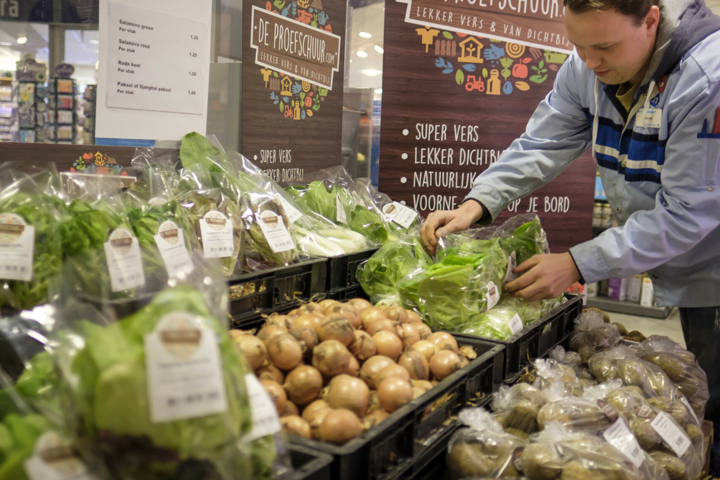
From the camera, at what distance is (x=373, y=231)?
7.33ft

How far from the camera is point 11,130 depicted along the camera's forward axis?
9.23 meters

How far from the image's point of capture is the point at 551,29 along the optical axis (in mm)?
2898

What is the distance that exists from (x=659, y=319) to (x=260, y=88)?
15.3 ft

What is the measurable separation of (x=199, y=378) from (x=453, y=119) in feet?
7.72

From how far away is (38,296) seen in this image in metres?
1.21

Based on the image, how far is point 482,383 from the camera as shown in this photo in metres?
1.43

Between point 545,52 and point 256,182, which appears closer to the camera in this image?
point 256,182

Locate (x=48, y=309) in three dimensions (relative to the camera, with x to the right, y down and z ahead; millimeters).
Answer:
(-505, 113, 1051)

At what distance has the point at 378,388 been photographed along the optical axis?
1197 millimetres

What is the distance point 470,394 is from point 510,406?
0.30 ft

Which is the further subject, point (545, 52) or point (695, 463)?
point (545, 52)

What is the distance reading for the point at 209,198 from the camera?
178 cm

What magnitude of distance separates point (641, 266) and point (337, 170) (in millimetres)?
1270

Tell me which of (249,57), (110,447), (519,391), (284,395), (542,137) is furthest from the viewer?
(249,57)

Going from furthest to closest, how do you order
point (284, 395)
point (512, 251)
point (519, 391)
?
point (512, 251) → point (519, 391) → point (284, 395)

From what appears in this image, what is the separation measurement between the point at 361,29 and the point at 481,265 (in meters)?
4.29

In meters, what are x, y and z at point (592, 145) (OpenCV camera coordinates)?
(0.78, -0.32, 2.14)

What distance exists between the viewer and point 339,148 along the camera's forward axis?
11.4 feet

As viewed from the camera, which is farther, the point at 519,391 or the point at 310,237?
the point at 310,237

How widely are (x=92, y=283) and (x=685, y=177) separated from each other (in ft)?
4.77

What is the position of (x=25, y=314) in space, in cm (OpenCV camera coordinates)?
(-54, 12, 105)

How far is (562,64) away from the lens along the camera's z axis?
2.74 m
